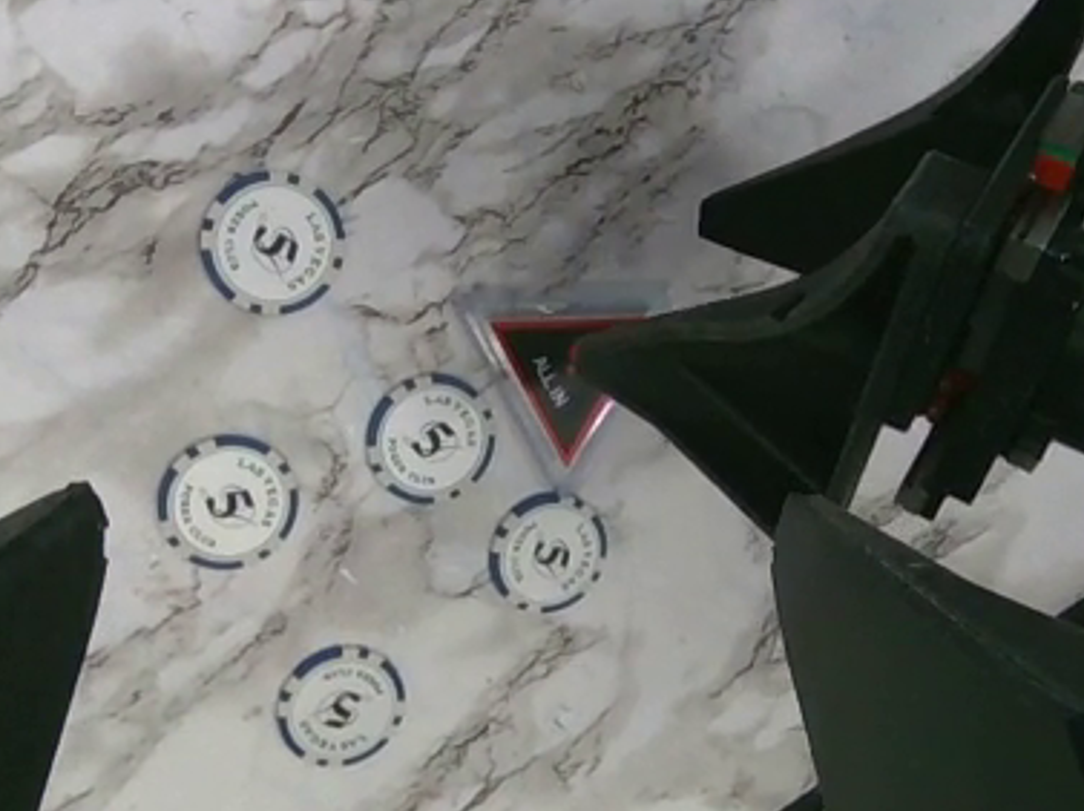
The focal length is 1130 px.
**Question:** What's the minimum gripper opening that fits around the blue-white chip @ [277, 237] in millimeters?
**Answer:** 38mm.

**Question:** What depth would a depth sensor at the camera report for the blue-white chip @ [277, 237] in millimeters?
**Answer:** 314mm.

